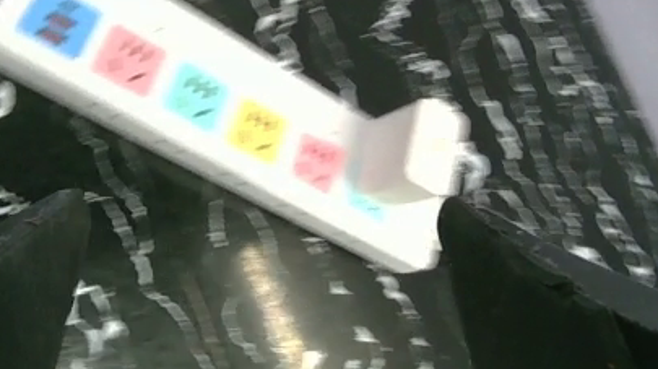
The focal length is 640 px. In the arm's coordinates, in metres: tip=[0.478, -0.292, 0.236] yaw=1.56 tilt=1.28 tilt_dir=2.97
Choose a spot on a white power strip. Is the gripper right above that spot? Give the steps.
White power strip: pixel (83, 31)
Where the gripper would land: (63, 300)
Error right in the picture ≈ -0.015 m (as if seen from straight overhead; perspective puts the point's pixel right of the landing spot)
Error up in the picture ≈ 0.136 m
Picture right, in the arm's axes = (cos(yaw), sin(yaw)) = (cos(1.56), sin(1.56)) = (0.011, 1.000)
Picture up, in the arm's axes = (-sin(yaw), cos(yaw)) = (-1.000, 0.011)
Move = error right * picture right + error up * picture up = -0.015 * (0.011, 1.000) + 0.136 * (-1.000, 0.011) = (-0.136, -0.014) m
Goal = tip + move = (0.478, -0.292) + (-0.136, -0.014) = (0.342, -0.306) m
Distance to move = sqrt((-0.136)^2 + (-0.014)^2) = 0.137 m
Lined up (within 0.02 m)? 0.137 >= 0.02, so no
